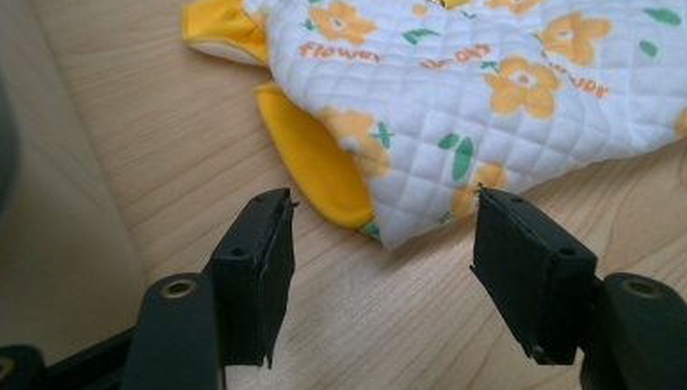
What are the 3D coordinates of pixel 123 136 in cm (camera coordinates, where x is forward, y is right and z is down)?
(17.2, -9.8, -2.6)

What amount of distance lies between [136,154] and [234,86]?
54 millimetres

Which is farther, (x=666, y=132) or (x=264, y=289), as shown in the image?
(x=666, y=132)

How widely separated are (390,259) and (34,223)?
104 millimetres

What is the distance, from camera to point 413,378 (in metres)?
0.123

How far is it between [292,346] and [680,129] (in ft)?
0.528

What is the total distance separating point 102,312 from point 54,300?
22 mm

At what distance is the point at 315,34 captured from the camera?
0.158 meters

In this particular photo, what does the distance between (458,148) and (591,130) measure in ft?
0.164

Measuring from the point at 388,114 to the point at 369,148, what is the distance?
0.014 metres

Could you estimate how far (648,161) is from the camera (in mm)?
161

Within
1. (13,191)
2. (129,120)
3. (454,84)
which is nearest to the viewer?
(13,191)

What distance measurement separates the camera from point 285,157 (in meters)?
0.155

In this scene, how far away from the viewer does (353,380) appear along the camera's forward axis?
0.123 m

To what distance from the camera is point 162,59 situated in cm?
19.5

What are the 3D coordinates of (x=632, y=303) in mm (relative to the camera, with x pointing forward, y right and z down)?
(61, 46, 17)

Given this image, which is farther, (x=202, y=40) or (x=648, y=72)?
(x=202, y=40)

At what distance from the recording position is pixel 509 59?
0.141 meters

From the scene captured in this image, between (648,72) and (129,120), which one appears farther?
(129,120)

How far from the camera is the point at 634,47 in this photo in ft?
0.487

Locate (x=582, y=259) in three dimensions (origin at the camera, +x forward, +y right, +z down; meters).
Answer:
(0.067, 0.042, 0.011)

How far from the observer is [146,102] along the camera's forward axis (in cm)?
18.1

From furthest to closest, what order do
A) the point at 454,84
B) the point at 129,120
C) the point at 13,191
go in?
the point at 129,120 > the point at 454,84 > the point at 13,191
